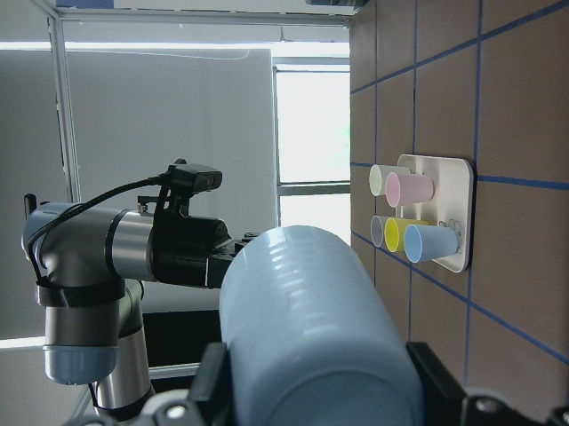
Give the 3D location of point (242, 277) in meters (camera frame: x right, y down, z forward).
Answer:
(-0.018, 0.025, 0.153)

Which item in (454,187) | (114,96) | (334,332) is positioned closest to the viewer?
(334,332)

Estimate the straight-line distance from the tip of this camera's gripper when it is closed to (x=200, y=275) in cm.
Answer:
25.0

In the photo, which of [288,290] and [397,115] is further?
[397,115]

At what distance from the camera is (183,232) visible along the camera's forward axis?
40.5 centimetres

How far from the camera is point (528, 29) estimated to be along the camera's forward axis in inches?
23.40

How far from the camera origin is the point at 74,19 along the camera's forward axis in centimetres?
124.4

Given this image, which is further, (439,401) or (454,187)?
(454,187)

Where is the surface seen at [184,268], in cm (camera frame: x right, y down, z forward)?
(-10.1, 5.6, 39.6)

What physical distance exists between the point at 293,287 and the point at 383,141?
42.19 inches

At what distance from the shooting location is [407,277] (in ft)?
3.43

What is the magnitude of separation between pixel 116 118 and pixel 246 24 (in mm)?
1373

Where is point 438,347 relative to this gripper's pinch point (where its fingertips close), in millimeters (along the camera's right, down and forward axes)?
(319, 244, 750)

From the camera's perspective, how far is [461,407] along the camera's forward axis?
11.0 centimetres

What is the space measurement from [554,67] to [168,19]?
3.639 ft

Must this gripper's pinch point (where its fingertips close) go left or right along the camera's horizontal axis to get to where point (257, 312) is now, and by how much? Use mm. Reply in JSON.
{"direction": "left", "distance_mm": 21}

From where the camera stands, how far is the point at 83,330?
435 millimetres

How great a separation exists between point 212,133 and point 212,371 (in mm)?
2439

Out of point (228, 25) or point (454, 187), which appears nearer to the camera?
point (454, 187)

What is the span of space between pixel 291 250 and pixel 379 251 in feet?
3.64

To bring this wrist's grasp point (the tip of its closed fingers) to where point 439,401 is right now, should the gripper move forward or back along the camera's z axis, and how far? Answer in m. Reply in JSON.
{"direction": "back", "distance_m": 0.040}

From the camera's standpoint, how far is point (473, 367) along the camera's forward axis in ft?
2.56

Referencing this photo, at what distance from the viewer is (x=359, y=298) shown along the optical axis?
0.13m

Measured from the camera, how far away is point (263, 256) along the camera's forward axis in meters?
0.16

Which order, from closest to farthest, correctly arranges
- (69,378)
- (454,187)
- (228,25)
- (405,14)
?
(69,378) < (454,187) < (405,14) < (228,25)

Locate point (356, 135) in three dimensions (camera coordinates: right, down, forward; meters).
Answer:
(0.225, -0.252, 1.373)

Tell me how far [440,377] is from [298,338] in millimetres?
49
